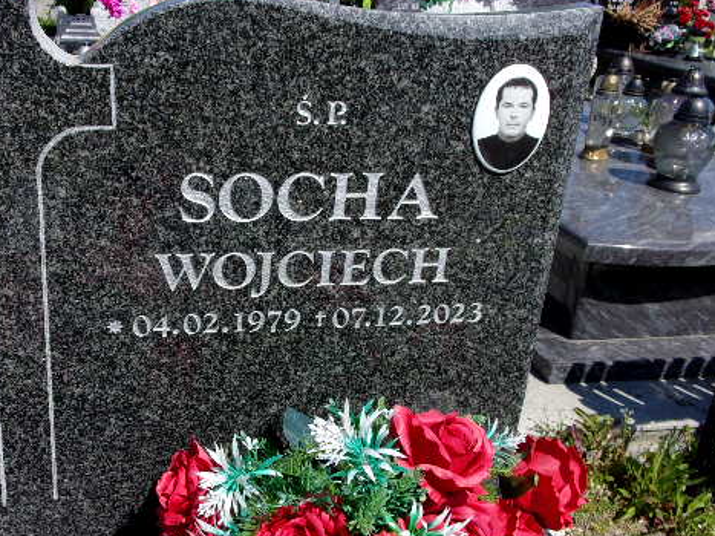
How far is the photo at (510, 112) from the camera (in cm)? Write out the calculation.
Edge pixels: (528, 64), (497, 173)
Actual size ≈ 13.6 cm
Size in the image = √((528 - 497)² + (173 - 64)²) = 113 px
Focal length ≈ 790 px
Depth = focal length × actual size / size in the image = 790 × 13.6 / 113 = 95.1 cm
